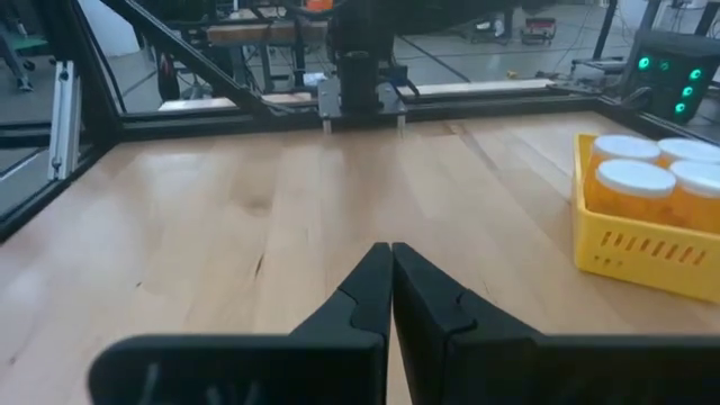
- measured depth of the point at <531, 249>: 29 centimetres
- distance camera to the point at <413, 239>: 30 centimetres
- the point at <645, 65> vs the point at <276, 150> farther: The point at <645, 65>
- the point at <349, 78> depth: 51 centimetres
